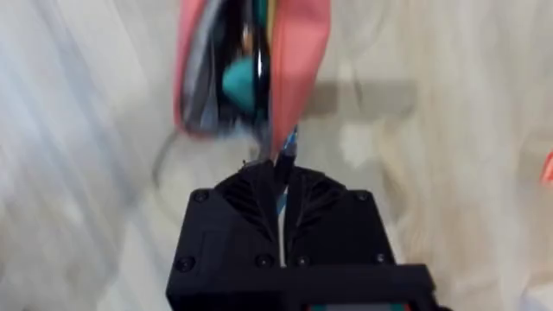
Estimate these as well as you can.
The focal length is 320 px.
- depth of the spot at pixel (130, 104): 11.6 in
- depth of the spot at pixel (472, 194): 12.5 in
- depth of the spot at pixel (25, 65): 11.2 in
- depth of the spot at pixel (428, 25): 11.0 in
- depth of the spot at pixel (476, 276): 13.3 in
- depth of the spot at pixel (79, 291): 13.2 in
